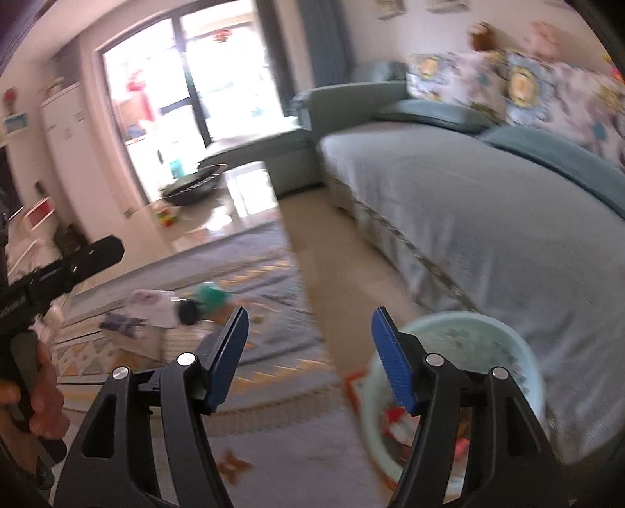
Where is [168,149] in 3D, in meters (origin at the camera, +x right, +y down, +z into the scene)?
(-2.277, -1.667, 3.074)

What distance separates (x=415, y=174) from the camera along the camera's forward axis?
0.546m

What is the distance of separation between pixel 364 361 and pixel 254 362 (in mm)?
460

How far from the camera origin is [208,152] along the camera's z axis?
1405mm

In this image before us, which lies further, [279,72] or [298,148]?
[279,72]

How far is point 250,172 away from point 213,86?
6.424 feet

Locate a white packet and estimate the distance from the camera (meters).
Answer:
(150,309), 0.301 meters

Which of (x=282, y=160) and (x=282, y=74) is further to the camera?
(x=282, y=74)

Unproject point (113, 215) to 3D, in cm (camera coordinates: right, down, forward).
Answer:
(-190.2, -37.3, 170.7)

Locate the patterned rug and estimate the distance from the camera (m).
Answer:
(254, 352), 0.269 m

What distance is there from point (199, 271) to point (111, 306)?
252mm

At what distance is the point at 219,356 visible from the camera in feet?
0.263

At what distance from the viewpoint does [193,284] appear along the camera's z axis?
1.301 ft

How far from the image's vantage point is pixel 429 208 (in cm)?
50.6

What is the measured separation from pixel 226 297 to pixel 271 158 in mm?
1184

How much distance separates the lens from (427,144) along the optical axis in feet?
2.111

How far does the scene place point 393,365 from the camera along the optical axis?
0.084 metres

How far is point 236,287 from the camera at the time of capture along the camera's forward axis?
36.9 cm

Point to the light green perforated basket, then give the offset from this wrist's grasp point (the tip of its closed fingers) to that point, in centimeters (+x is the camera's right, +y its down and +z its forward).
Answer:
[508,344], offset (29.3, 9.9, 12.3)

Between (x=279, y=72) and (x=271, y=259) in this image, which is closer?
(x=271, y=259)
